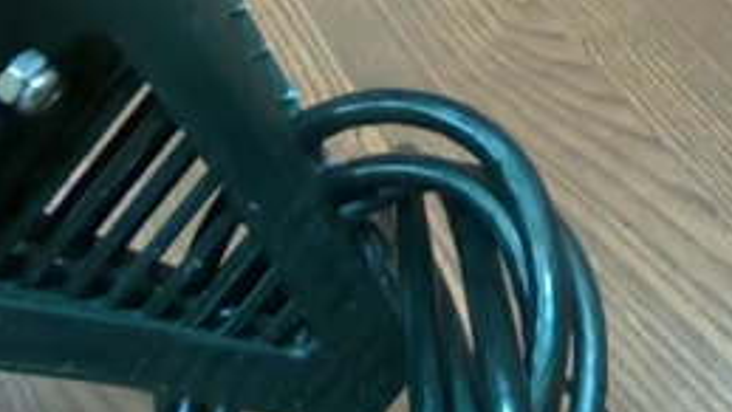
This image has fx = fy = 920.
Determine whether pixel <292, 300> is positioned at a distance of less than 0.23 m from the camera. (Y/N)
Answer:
Y.
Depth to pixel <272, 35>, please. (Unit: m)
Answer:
0.586
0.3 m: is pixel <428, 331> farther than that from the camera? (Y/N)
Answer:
N.
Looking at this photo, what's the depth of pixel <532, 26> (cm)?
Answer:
53.5
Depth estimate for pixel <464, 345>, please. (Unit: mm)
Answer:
114
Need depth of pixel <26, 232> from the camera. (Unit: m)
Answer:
0.115
